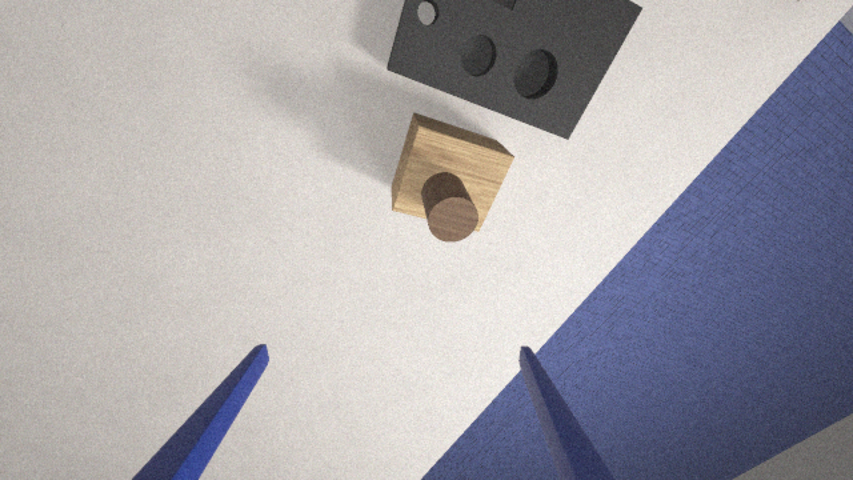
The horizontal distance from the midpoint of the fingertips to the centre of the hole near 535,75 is 13 cm.
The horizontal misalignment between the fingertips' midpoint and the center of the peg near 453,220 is 4 cm.
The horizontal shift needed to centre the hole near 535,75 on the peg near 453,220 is 10 cm.
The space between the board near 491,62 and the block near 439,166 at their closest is 2 cm.
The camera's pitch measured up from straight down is 33°.
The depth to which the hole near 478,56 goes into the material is 1 cm.
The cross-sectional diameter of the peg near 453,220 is 3 cm.
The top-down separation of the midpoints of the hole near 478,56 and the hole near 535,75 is 5 cm.
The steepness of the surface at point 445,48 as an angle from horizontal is 0°.
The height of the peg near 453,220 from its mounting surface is 4 cm.
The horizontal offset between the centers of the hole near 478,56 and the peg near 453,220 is 9 cm.
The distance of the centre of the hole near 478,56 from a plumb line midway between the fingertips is 10 cm.
